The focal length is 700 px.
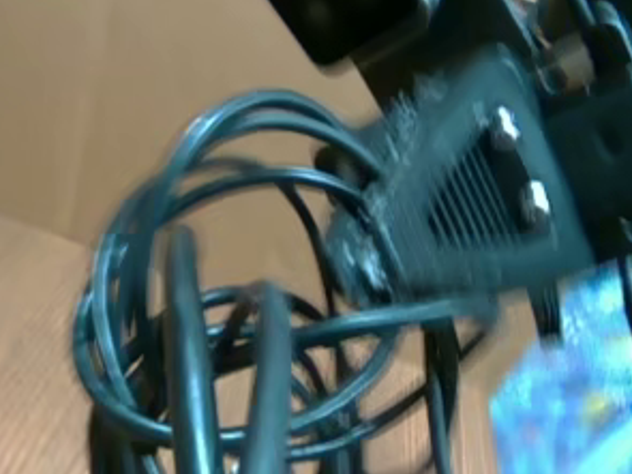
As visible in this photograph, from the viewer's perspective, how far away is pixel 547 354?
0.904 meters

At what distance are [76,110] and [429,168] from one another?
0.712 metres

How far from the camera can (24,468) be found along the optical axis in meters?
0.570

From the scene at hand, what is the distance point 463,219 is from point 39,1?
715mm

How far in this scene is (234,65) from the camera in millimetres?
755

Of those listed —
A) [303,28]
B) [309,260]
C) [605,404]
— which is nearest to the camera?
[303,28]

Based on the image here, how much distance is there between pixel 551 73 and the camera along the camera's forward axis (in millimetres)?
210

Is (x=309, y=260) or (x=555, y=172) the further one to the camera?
(x=309, y=260)

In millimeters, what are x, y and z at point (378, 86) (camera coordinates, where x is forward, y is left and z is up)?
(247, -20, 51)

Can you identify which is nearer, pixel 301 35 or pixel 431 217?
pixel 431 217

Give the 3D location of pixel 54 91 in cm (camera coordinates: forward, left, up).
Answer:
(79.0, 30.5, 17.0)

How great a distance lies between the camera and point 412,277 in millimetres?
156

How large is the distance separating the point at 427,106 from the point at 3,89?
739 mm

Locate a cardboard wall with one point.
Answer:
(97, 41)

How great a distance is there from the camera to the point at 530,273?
0.178m

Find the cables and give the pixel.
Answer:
(144, 419)

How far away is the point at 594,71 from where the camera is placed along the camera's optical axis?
0.680 ft

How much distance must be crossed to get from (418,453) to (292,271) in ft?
0.845

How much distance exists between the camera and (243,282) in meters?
0.876
